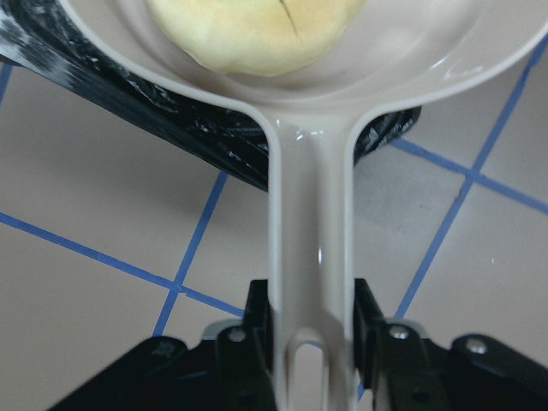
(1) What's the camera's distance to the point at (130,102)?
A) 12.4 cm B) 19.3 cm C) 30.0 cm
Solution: C
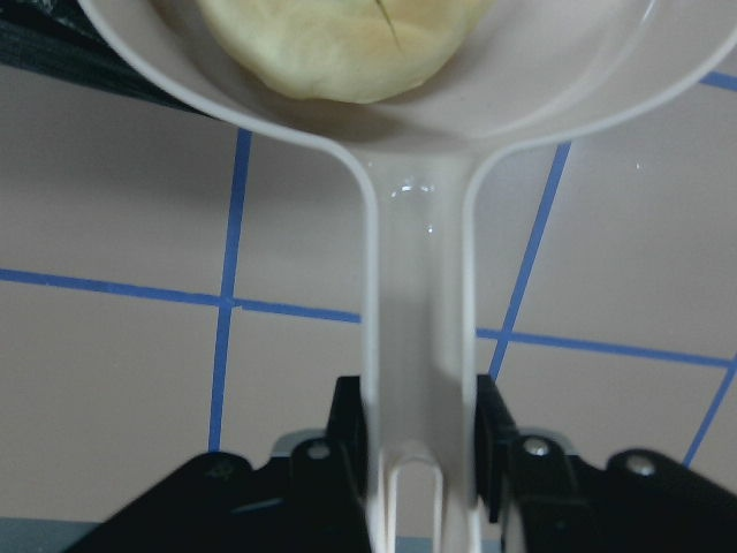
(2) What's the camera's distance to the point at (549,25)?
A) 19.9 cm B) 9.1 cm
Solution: A
